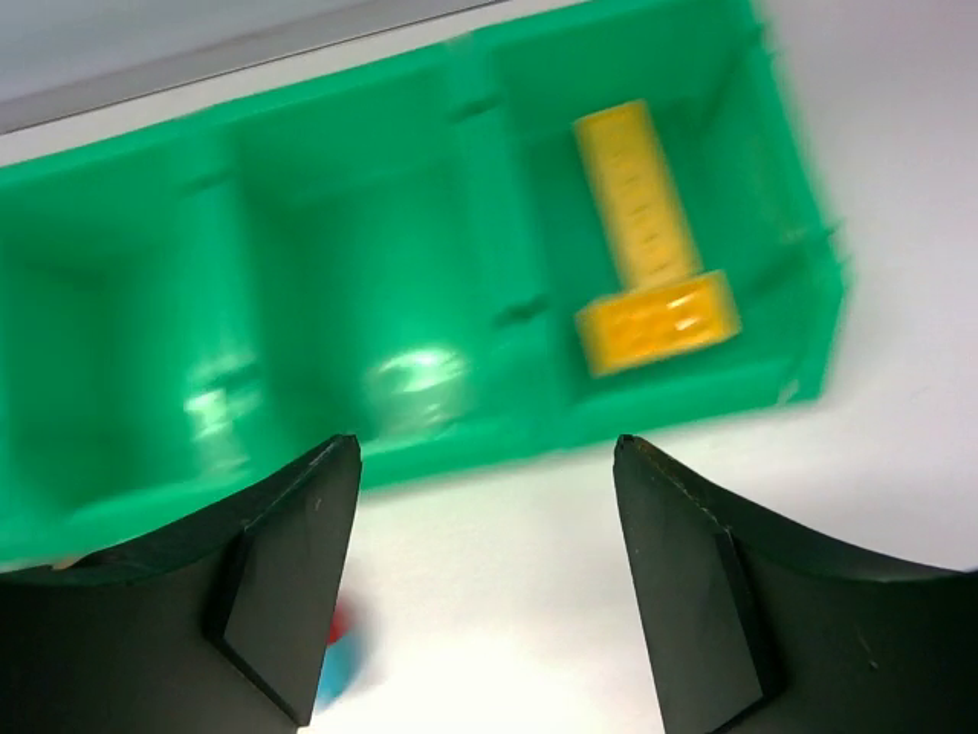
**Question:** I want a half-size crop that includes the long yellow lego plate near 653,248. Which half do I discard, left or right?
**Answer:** Left

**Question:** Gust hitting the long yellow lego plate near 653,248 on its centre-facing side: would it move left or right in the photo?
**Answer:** Right

